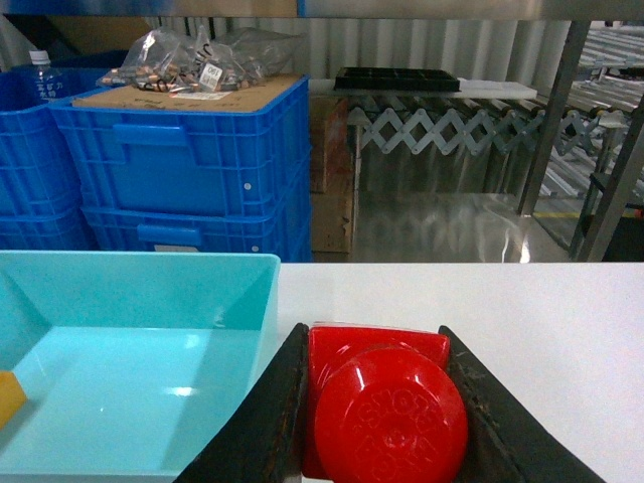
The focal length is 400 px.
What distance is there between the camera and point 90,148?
595 millimetres

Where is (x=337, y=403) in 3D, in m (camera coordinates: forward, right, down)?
(0.070, 0.002, 0.027)

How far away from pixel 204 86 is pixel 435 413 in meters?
0.79

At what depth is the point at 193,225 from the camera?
2.068ft

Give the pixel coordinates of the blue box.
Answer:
(151, 260)

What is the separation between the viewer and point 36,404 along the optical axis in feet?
1.26

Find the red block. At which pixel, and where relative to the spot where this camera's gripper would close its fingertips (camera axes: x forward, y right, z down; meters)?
[388,413], offset (-0.033, 0.001, 0.005)

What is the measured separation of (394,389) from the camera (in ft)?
0.23

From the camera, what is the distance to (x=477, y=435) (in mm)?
67

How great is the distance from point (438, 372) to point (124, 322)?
0.47 m

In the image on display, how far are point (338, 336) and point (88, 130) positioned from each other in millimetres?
634

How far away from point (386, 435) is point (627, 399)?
0.47 m

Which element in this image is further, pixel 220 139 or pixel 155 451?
pixel 220 139

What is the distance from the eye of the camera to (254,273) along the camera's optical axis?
0.43 meters

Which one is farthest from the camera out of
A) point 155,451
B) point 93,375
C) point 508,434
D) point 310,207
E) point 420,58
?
point 420,58

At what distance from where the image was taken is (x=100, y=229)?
663 millimetres

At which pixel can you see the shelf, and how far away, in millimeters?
(556, 100), 1150 millimeters

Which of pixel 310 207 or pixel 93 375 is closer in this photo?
pixel 93 375

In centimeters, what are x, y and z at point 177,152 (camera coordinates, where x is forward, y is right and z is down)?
(58.0, -21.6, -14.2)

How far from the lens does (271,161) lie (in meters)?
0.61
